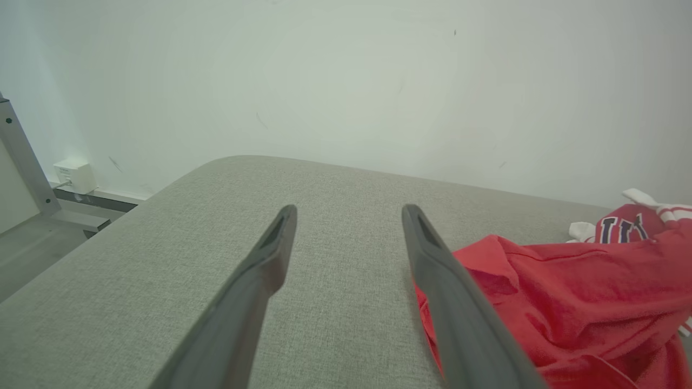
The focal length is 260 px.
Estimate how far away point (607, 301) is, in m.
0.187
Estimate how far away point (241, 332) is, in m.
0.061
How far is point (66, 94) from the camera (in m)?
0.638
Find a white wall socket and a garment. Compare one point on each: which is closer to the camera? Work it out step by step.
White wall socket: pixel (73, 174), depth ≈ 69.1 cm
Garment: pixel (568, 302), depth ≈ 19.2 cm
Depths: 19.2 < 69.1
Closer: garment
